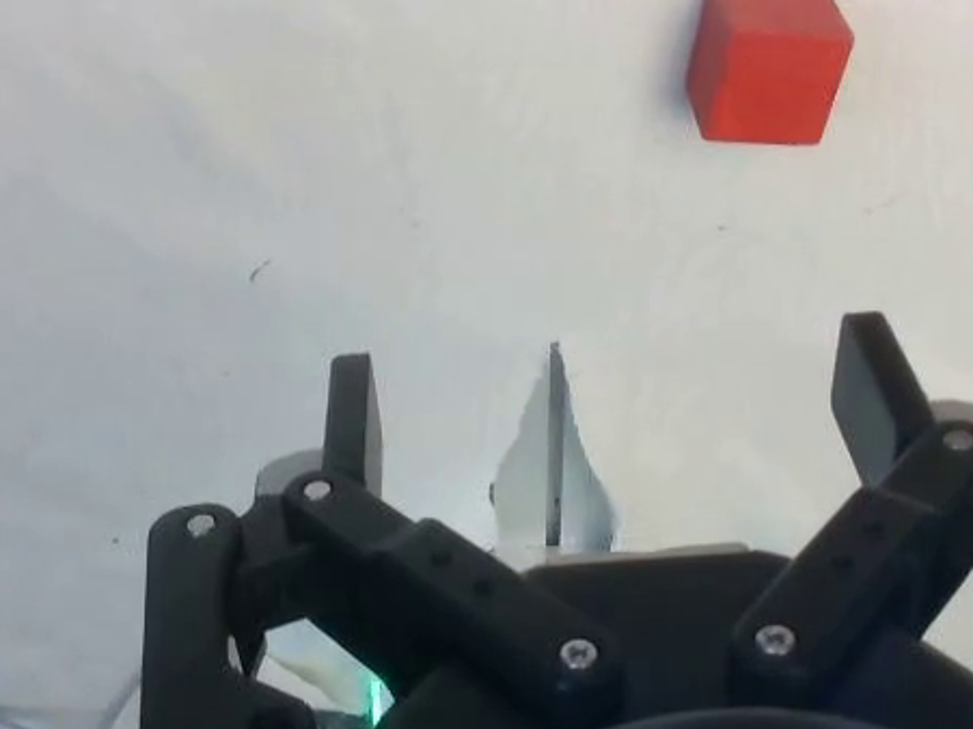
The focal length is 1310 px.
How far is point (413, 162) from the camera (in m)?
0.602
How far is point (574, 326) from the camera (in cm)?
67.3
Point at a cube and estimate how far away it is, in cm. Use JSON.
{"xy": [769, 65], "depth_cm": 52.2}
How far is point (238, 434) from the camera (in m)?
0.718
